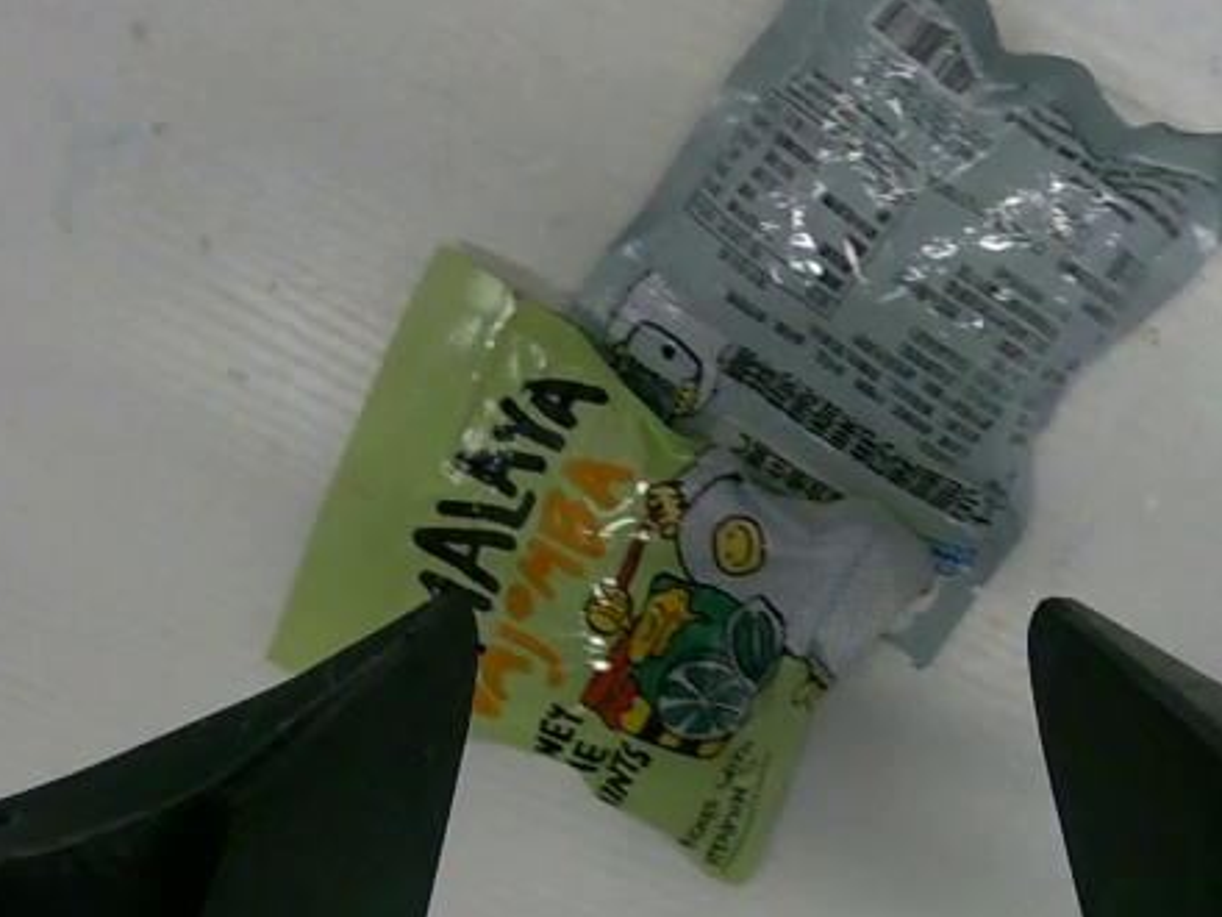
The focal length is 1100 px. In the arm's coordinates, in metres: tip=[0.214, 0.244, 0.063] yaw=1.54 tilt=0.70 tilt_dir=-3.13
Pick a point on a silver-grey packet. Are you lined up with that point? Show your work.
Silver-grey packet: pixel (920, 284)
Going straight down, the gripper lands at: (762, 555)
Offset right in the image ≈ 0.026 m
Offset up in the image ≈ 0.046 m
Image right, in the arm's axes = (cos(yaw), sin(yaw)) = (cos(1.54), sin(1.54)) = (0.031, 1.000)
Image up, in the arm's axes = (-sin(yaw), cos(yaw)) = (-1.000, 0.031)
Move = offset right · image right + offset up · image up = 0.026 · (0.031, 1.000) + 0.046 · (-1.000, 0.031) = (-0.045, 0.027) m
Goal = tip + move = (0.214, 0.244) + (-0.045, 0.027) = (0.169, 0.271) m
Length of the move = √((-0.045)² + 0.027²) = 0.052 m
Lined up (within 0.02 m)? 0.052 ≥ 0.02, so no
